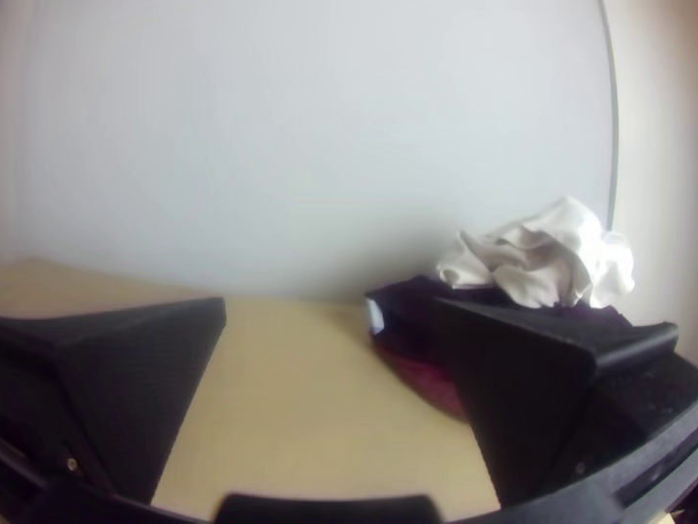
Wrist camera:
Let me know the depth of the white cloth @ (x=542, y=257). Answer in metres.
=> 0.313 metres.
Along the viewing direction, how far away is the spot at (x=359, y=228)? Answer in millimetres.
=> 660 millimetres.
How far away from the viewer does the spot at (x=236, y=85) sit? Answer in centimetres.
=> 58.5 centimetres.
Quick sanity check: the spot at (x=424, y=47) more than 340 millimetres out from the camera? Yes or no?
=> Yes.
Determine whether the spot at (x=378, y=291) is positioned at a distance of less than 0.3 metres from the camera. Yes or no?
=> No.
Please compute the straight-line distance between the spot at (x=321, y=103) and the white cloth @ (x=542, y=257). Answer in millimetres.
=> 486 millimetres.
